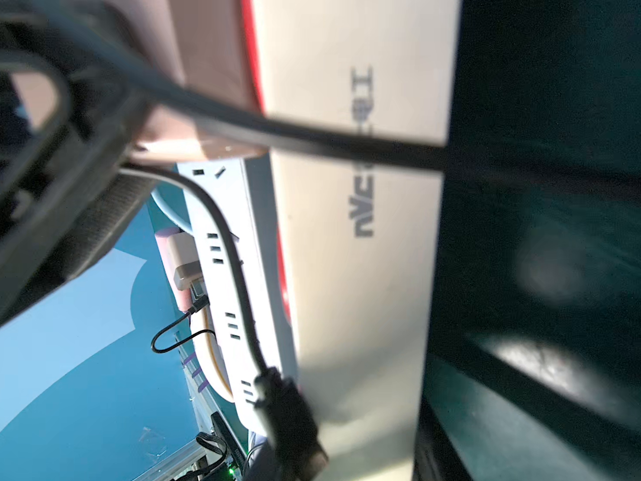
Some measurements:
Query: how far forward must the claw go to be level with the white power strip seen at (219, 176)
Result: Close to 6.8 cm.
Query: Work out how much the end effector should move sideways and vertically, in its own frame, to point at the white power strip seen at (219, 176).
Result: The alignment correction needed for the white power strip seen at (219, 176) in the gripper's frame is 6.5 cm left and 5.5 cm up.
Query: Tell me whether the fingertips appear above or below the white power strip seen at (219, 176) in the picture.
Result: In the picture, the fingertips are below the white power strip seen at (219, 176).
